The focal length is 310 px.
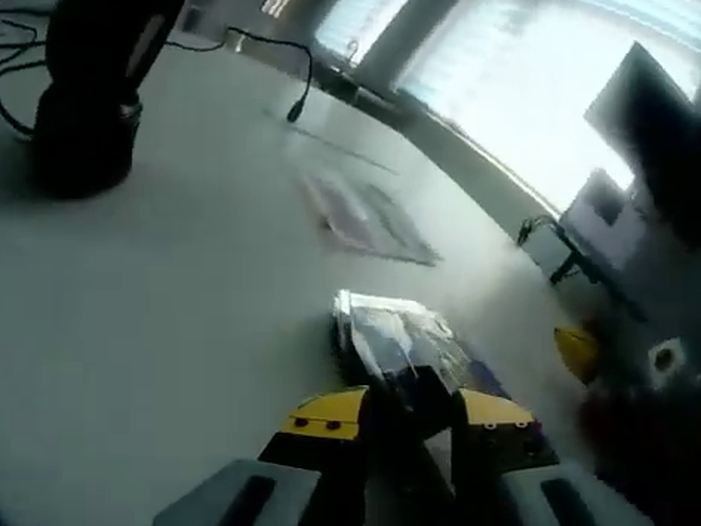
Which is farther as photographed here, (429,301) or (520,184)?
(520,184)

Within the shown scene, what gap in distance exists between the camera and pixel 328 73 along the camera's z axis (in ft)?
6.560

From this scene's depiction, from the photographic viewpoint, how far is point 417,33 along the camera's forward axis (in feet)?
6.229

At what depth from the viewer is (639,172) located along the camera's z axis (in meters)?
0.622

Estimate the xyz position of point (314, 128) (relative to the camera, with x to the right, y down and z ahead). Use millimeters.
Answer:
(-72, -247, 543)

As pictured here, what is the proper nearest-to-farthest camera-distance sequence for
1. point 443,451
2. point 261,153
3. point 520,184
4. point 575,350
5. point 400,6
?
1. point 443,451
2. point 575,350
3. point 261,153
4. point 520,184
5. point 400,6

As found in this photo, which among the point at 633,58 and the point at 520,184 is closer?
the point at 633,58

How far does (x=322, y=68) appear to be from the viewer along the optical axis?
2073 mm

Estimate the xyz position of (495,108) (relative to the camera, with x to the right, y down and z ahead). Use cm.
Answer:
(77.0, -85.4, 143.5)

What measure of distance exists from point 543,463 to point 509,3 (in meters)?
2.384

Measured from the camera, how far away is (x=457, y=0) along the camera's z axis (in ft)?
5.299

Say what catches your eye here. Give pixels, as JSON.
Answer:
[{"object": "dark monitor", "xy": [661, 134]}]

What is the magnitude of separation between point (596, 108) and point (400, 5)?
7.958ft

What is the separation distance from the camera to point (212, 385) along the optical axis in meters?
0.123

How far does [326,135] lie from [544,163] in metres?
1.182

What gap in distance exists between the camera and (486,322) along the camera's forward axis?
0.320 m

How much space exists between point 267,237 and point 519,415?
0.198 metres

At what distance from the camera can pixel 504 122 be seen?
4.567 feet
